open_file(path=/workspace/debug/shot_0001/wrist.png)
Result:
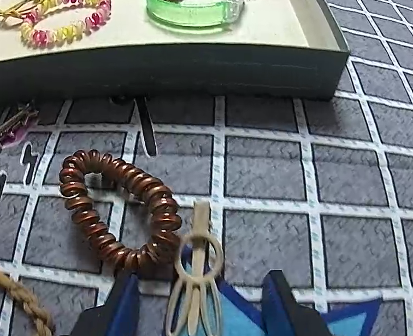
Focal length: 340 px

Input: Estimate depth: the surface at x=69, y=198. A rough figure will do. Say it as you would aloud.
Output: Thirteen centimetres
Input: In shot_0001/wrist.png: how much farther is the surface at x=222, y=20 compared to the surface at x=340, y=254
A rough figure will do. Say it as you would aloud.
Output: Eight centimetres
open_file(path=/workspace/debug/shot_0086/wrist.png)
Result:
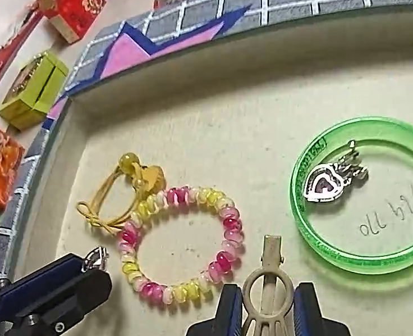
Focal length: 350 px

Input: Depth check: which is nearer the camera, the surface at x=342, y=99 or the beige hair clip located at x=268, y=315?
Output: The beige hair clip located at x=268, y=315
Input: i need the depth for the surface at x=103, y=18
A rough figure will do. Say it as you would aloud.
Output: Two hundred centimetres
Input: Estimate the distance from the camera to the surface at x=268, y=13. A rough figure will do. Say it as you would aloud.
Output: Twenty-seven centimetres
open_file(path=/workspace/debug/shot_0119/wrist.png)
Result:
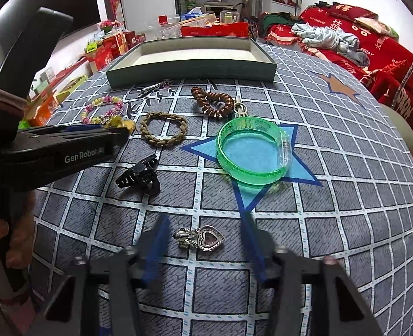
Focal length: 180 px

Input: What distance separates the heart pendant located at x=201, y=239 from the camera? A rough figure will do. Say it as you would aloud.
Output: Eleven centimetres
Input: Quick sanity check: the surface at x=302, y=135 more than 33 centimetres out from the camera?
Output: No
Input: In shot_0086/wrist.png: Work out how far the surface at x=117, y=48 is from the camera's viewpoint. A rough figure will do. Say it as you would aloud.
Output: Thirty-four centimetres
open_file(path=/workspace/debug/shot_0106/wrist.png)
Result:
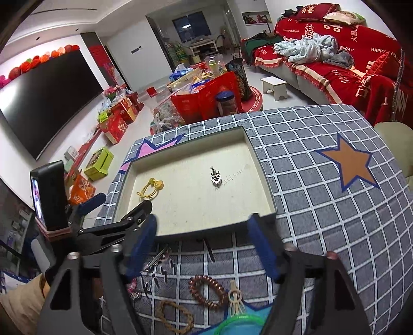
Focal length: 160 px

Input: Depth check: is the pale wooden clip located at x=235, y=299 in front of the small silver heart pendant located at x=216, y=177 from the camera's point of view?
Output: Yes
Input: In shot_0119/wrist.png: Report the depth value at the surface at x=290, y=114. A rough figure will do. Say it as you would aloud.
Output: Twenty-one centimetres
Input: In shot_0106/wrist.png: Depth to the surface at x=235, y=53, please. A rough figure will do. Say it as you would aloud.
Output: Three hundred forty-eight centimetres
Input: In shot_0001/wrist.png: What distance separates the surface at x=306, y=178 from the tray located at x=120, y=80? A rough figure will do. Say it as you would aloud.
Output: Eleven centimetres
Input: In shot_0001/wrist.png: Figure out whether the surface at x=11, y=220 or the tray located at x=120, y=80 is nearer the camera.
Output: The surface at x=11, y=220
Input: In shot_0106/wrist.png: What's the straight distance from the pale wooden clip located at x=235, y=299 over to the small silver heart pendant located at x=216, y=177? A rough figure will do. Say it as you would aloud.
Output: Twenty-one centimetres
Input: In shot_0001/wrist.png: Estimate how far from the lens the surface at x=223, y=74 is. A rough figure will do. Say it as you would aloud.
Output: Seventeen centimetres
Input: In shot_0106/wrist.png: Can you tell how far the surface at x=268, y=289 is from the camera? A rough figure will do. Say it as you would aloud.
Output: Fifteen centimetres
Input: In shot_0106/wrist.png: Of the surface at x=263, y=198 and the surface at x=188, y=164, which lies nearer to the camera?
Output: The surface at x=263, y=198
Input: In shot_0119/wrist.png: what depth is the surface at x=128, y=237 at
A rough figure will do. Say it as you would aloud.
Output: Twelve centimetres
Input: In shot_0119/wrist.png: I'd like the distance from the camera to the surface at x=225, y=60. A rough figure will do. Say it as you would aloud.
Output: Twenty-three centimetres
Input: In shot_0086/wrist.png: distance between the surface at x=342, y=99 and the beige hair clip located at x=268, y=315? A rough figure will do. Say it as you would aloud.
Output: Thirteen centimetres
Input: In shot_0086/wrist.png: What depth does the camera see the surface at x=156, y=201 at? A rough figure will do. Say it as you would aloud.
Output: Nineteen centimetres
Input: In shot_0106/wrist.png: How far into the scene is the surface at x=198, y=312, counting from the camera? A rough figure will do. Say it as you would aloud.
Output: Sixteen centimetres
